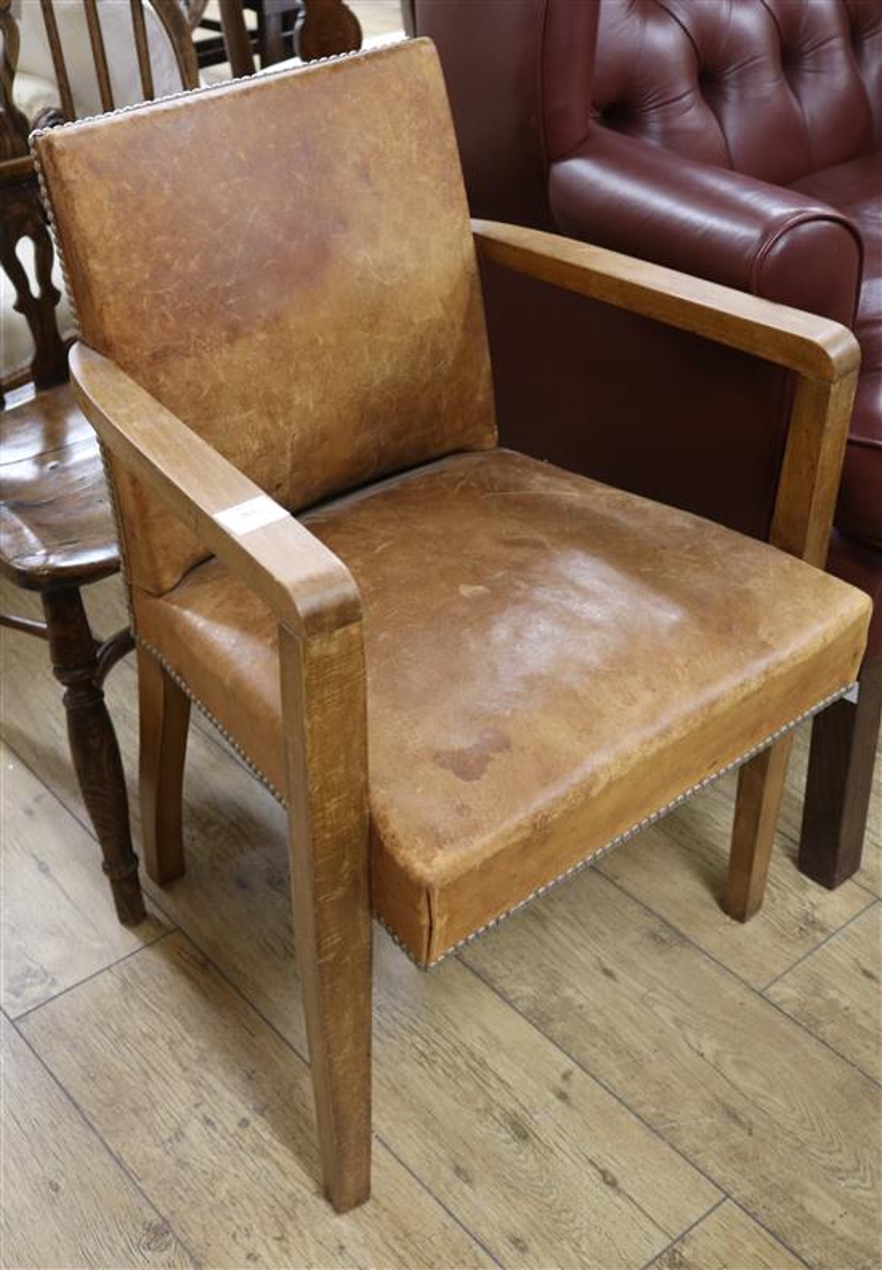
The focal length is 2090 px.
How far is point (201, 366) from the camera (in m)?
1.942
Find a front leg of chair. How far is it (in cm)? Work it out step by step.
Position in the image: (332, 887)
Edge pixels: (318, 637), (347, 1209)
Apparent size = √((347 - 318)² + (1209 - 637)²) = 573 px
Physical size ≈ 48.8 cm
Depth = focal length × physical size / apparent size = 2090 × 48.8 / 573 = 178.0 cm
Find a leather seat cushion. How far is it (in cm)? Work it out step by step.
Position in the image: (526, 669)
Edge pixels: (206, 701), (860, 637)
Apparent size = √((860 - 206)² + (701 - 637)²) = 657 px
Physical size ≈ 59.7 cm
Depth = focal length × physical size / apparent size = 2090 × 59.7 / 657 = 189.9 cm
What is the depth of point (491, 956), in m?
2.276
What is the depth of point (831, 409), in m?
1.969
